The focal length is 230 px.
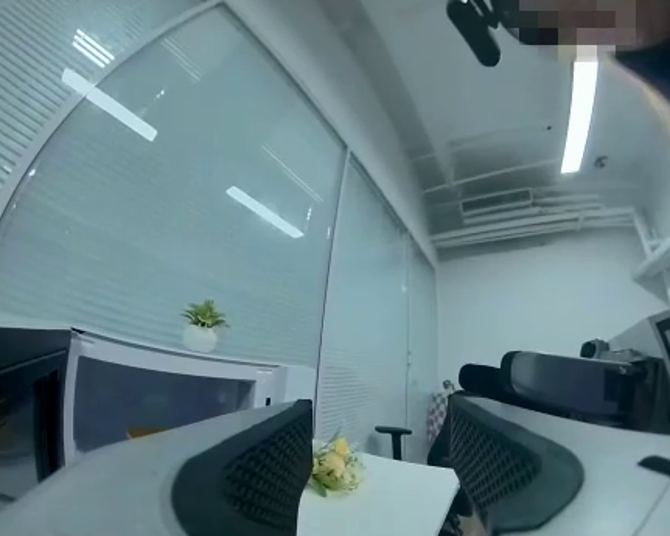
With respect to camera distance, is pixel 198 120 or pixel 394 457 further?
pixel 394 457

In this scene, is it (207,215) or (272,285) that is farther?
(272,285)

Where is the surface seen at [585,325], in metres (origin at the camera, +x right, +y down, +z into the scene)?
(2.882, 0.643, 1.762)

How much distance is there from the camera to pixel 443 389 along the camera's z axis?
2.363m

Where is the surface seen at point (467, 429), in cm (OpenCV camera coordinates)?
(4.7, 6.1, 6.7)

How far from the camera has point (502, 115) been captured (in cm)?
178.3

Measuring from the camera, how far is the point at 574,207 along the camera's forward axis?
75.78 inches

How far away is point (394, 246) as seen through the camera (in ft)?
6.173

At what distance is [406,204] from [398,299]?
103.2 centimetres

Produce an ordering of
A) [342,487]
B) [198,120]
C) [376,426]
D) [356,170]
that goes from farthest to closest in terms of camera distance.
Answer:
[356,170]
[376,426]
[198,120]
[342,487]

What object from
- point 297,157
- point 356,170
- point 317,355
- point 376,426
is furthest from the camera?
point 356,170

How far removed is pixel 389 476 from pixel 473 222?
2.982m

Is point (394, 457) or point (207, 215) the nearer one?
point (207, 215)

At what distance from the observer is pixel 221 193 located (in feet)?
2.420

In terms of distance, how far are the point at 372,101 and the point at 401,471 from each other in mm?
2545

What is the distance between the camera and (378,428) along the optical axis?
119.5cm

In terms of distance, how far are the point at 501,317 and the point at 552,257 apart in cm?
110.1

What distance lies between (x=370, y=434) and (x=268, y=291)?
1034 millimetres

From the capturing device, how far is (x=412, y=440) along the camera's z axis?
1647 millimetres

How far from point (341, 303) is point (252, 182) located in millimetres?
677

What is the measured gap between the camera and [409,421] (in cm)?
165.2

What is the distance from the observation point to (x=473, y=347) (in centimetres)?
245.5

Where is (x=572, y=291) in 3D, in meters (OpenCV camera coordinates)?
(2.862, 0.245, 1.979)
